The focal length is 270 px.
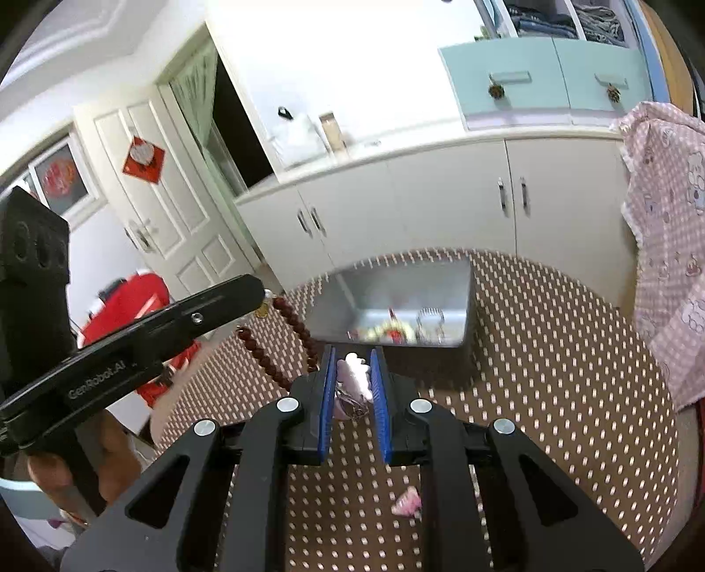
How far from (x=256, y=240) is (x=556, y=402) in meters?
1.33

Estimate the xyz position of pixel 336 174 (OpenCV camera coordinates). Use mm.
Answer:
(-50, -389, 888)

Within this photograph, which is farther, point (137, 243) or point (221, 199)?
point (221, 199)

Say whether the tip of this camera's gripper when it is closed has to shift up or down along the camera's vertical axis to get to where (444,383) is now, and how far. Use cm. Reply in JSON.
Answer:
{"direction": "down", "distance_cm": 4.1}

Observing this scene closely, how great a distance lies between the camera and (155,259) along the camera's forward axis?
1450 mm

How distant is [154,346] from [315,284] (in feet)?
1.12

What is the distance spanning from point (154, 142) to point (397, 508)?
2.28 metres

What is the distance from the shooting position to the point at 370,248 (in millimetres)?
1043

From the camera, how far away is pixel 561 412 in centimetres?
14.6

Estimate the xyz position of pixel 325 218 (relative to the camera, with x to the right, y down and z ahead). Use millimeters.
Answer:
(-99, -267, 1032)

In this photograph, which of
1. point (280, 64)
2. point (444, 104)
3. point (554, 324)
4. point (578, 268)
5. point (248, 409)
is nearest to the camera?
point (554, 324)

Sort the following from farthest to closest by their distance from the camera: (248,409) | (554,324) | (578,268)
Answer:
1. (578,268)
2. (248,409)
3. (554,324)

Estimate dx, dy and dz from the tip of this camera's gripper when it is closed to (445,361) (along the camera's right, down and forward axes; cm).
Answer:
(6.6, 1.6, 5.2)

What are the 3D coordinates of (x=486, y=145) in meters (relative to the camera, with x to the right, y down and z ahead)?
(0.379, -0.397, 0.622)

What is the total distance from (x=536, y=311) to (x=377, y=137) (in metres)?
1.15

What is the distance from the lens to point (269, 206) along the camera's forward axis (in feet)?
3.61

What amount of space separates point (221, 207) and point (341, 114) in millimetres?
1398

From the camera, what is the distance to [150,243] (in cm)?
141.0

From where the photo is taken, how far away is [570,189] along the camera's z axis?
56.8 centimetres

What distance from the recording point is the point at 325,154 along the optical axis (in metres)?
1.24

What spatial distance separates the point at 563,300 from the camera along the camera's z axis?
220mm

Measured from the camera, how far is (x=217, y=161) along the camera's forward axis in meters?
1.97

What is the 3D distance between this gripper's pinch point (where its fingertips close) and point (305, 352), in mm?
190

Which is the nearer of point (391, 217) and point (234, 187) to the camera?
point (391, 217)

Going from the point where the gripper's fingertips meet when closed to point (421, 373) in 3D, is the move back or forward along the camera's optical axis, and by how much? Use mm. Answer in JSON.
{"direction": "forward", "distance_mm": 72}

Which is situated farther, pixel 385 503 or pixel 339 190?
pixel 339 190

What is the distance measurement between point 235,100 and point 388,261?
1.99 metres
